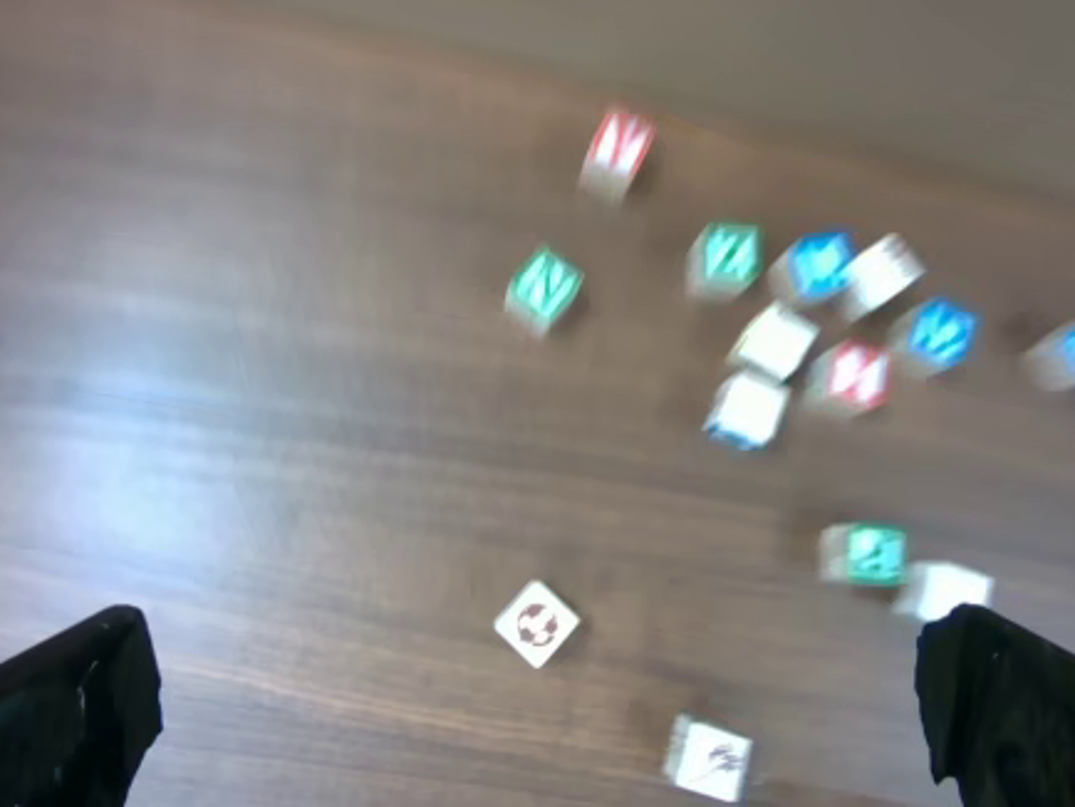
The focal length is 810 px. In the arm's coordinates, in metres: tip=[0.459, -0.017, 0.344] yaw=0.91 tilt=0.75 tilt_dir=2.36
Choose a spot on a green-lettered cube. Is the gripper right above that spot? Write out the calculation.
Green-lettered cube: at (541, 290)
Where the gripper would land: (473, 609)
Error right in the image ≈ 0.030 m
Error up in the image ≈ 0.169 m
Image right, in the arm's axes = (cos(yaw), sin(yaw)) = (cos(0.91), sin(0.91)) = (0.614, 0.790)
Image up, in the arm's axes = (-sin(yaw), cos(yaw)) = (-0.790, 0.614)
Move = error right · image right + error up · image up = 0.030 · (0.614, 0.790) + 0.169 · (-0.790, 0.614) = (-0.115, 0.127) m
New position = tip + move = (0.459, -0.017) + (-0.115, 0.127) = (0.344, 0.110) m
Distance to move = √((-0.115)² + 0.127²) = 0.171 m
Lined up (within 0.02 m)? 0.171 ≥ 0.02, so no
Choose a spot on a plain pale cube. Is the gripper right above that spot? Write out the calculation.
Plain pale cube: at (774, 347)
Where the gripper would land: (473, 609)
Error right in the image ≈ 0.160 m
Error up in the image ≈ 0.141 m
Image right, in the arm's axes = (cos(yaw), sin(yaw)) = (cos(0.91), sin(0.91)) = (0.614, 0.790)
Image up, in the arm's axes = (-sin(yaw), cos(yaw)) = (-0.790, 0.614)
Move = error right · image right + error up · image up = 0.160 · (0.614, 0.790) + 0.141 · (-0.790, 0.614) = (-0.013, 0.213) m
New position = tip + move = (0.459, -0.017) + (-0.013, 0.213) = (0.446, 0.196) m
Distance to move = √((-0.013)² + 0.213²) = 0.213 m
Lined up (within 0.02 m)? 0.213 ≥ 0.02, so no
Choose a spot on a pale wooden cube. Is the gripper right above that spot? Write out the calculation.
Pale wooden cube: at (625, 137)
Where the gripper would land: (473, 609)
Error right in the image ≈ 0.078 m
Error up in the image ≈ 0.266 m
Image right, in the arm's axes = (cos(yaw), sin(yaw)) = (cos(0.91), sin(0.91)) = (0.614, 0.790)
Image up, in the arm's axes = (-sin(yaw), cos(yaw)) = (-0.790, 0.614)
Move = error right · image right + error up · image up = 0.078 · (0.614, 0.790) + 0.266 · (-0.790, 0.614) = (-0.162, 0.225) m
New position = tip + move = (0.459, -0.017) + (-0.162, 0.225) = (0.297, 0.208) m
Distance to move = √((-0.162)² + 0.225²) = 0.277 m
Lined up (within 0.02 m)? 0.277 ≥ 0.02, so no
